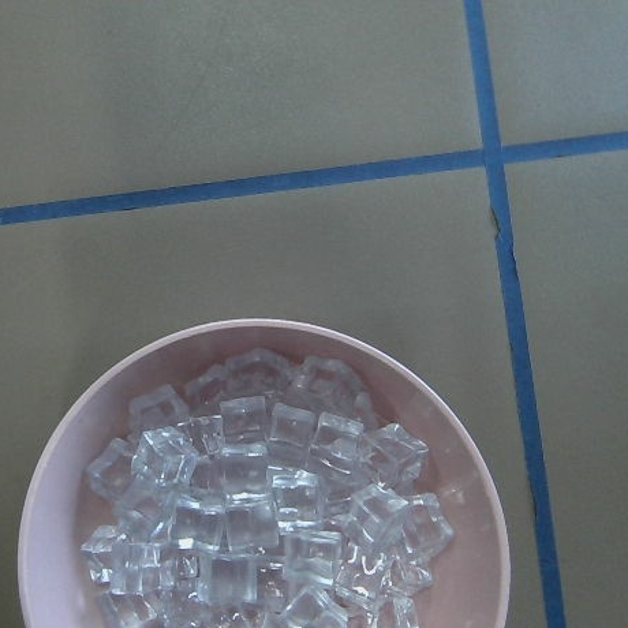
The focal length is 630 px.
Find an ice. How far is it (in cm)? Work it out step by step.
Position in the image: (109, 477)
Edges: (95, 492), (132, 445)
Size in the image = √((132 − 95)² + (492 − 445)²) = 60 px
True size ≈ 3.0 cm
Depth = focal length × true size / size in the image = 630 × 3.0 / 60 = 31.5 cm
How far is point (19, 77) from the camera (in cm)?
38.5
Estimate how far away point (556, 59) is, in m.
0.363
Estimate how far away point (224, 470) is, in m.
0.304
